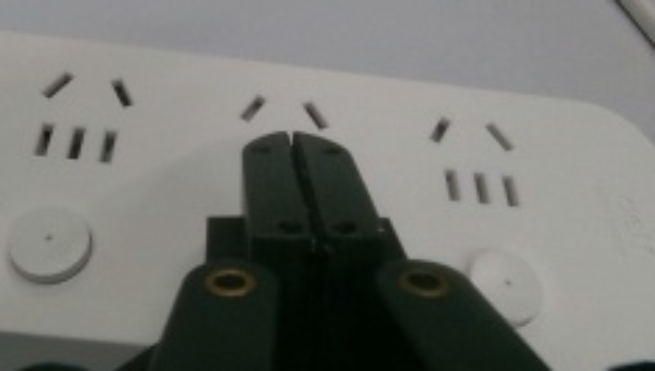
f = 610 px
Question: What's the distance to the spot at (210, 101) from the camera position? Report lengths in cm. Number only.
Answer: 12.7

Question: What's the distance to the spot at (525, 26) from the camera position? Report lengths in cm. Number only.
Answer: 21.4

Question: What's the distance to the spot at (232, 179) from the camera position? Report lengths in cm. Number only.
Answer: 11.7

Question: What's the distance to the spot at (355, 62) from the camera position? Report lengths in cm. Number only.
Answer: 18.6

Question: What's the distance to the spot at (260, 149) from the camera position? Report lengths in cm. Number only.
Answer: 10.2

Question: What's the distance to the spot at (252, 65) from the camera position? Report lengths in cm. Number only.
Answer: 13.6

